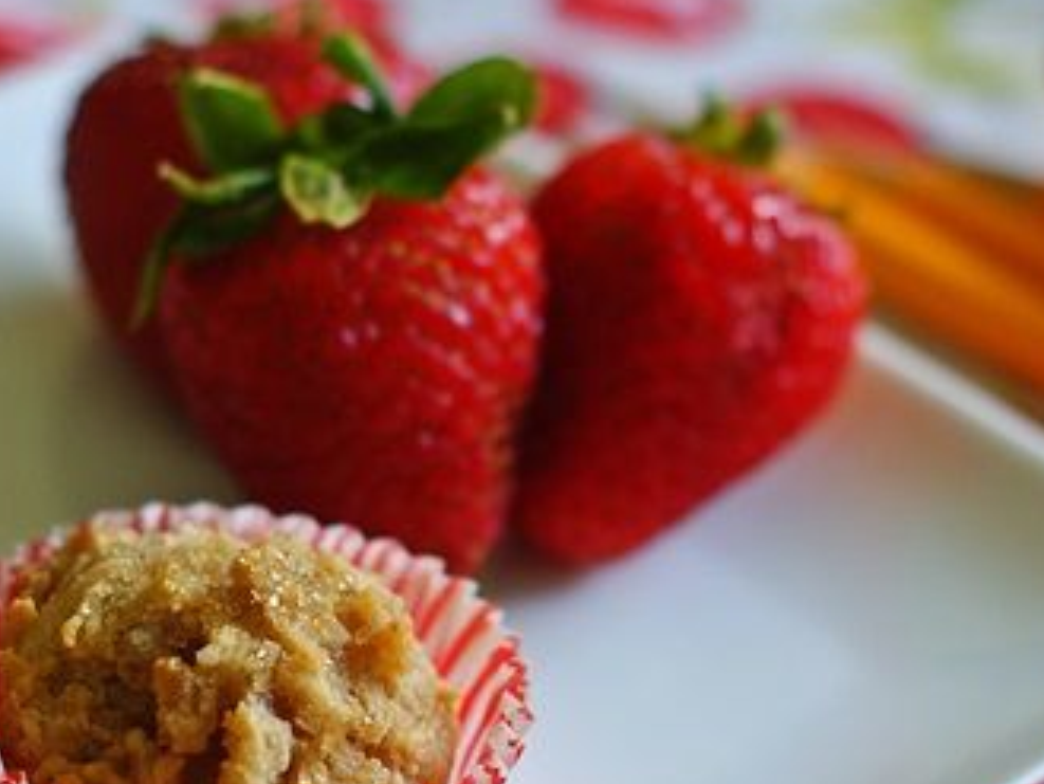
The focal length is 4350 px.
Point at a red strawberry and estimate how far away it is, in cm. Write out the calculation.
Pixel: (360, 303)
Edges: (328, 49), (398, 538)
Size in the image = √((398 - 328)² + (538 - 49)²) = 494 px
True size ≈ 4.7 cm
Depth = focal length · true size / size in the image = 4350 · 4.7 / 494 = 41.4 cm
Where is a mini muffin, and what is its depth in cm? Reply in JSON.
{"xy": [226, 741], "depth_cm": 36.9}
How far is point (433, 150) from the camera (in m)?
0.411
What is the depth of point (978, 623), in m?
0.433
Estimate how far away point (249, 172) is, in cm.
41.0
